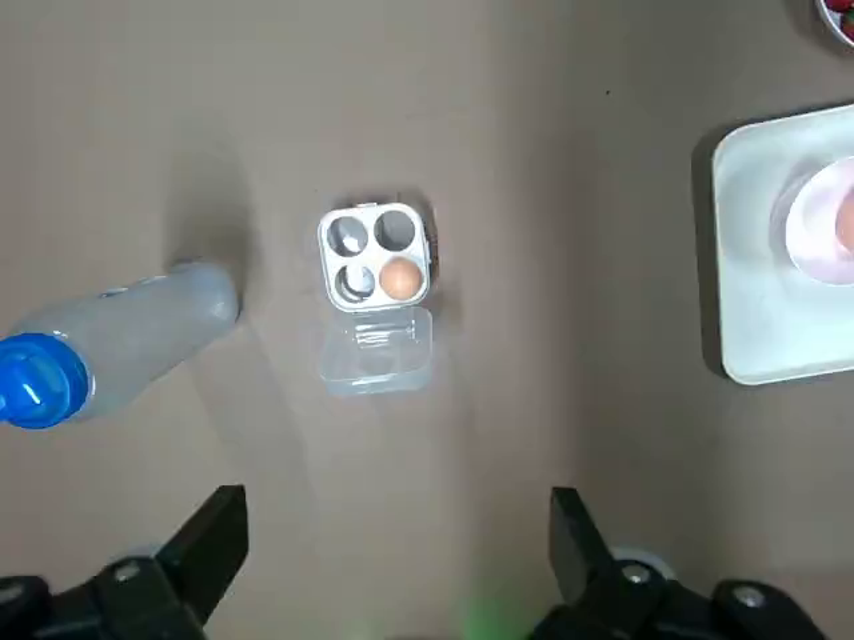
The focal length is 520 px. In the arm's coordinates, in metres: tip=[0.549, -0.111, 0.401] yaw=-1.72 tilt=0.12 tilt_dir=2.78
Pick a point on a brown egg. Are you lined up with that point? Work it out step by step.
Brown egg: at (402, 279)
Going straight down, the gripper lands at: (437, 285)
Gap right in the image ~ -0.032 m
Gap up in the image ~ 0.014 m
Image right, in the arm's axes = (cos(yaw), sin(yaw)) = (cos(-1.72), sin(-1.72)) = (-0.149, -0.989)
Image up, in the arm's axes = (-sin(yaw), cos(yaw)) = (0.989, -0.149)
Move = gap right * image right + gap up * image up = -0.032 * (-0.149, -0.989) + 0.014 * (0.989, -0.149) = (0.019, 0.030) m
New position = tip + move = (0.549, -0.111) + (0.019, 0.030) = (0.568, -0.081) m
Distance to move = sqrt(0.019**2 + 0.030**2) = 0.036 m
Lined up (within 0.02 m)? 0.036 >= 0.02, so no
